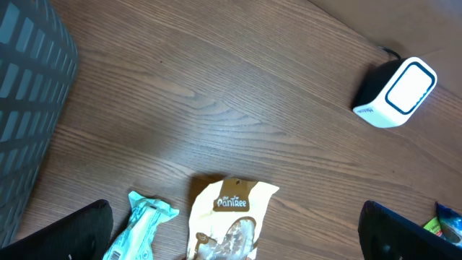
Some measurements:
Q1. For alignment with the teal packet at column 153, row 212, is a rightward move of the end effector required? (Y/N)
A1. N

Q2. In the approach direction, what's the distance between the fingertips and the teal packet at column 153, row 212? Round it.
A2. About 19 centimeters.

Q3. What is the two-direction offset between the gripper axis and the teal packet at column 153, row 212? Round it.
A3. Left 12 centimeters, then down 19 centimeters.

